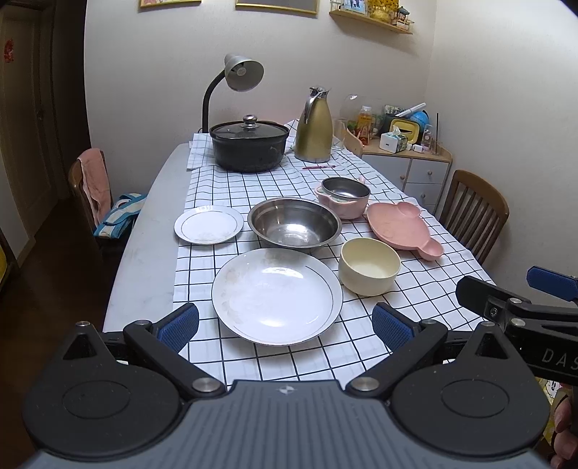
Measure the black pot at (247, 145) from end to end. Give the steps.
True size ~ 23.4 cm
Edge pixels: (212, 143), (285, 143)
Size in pixels = 285 - 212 = 73 px
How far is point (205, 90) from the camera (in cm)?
108.2
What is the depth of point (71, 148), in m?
1.858
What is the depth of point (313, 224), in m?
0.602
